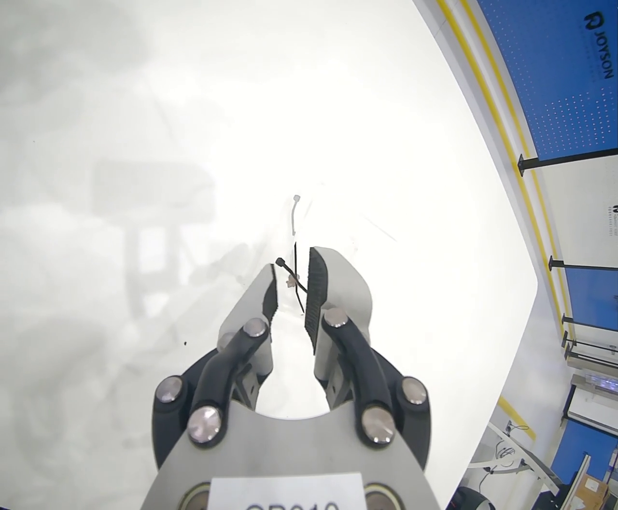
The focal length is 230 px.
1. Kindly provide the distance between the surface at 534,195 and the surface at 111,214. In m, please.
2.970 metres
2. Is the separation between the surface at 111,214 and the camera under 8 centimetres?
no
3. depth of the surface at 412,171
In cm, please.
28.1 centimetres
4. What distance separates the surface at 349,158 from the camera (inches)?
9.1 inches
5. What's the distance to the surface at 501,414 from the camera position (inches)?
82.2 inches
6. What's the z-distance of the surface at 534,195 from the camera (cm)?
207.4 centimetres
